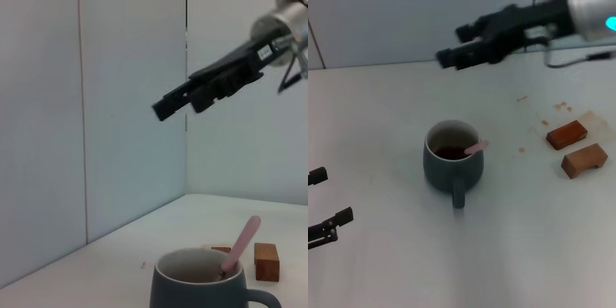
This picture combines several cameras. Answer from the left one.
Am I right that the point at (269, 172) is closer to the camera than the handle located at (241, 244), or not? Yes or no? no
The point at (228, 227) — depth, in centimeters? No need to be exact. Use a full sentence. The distance from the camera to the point at (228, 227) is 77 centimeters.
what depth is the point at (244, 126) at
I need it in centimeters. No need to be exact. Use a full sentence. The range from the camera to the point at (244, 126) is 100 centimeters.
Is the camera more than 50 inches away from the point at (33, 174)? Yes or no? no
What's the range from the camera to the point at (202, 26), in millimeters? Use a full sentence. From where the picture was taken, the point at (202, 26) is about 1023 millimeters away.
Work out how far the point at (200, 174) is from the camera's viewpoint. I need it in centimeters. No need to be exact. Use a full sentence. Measured from the camera, the point at (200, 174) is 107 centimeters away.
